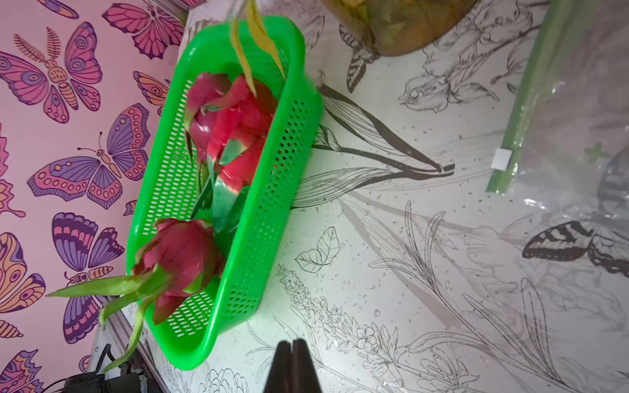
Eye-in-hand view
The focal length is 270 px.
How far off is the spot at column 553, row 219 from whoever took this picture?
about 212 mm
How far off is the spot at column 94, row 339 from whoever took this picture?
about 691 mm
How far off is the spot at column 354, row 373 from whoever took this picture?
about 274 mm
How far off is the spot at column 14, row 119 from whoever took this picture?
about 507 mm
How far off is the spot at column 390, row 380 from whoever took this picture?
about 254 mm
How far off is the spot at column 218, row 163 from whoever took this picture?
about 310 mm
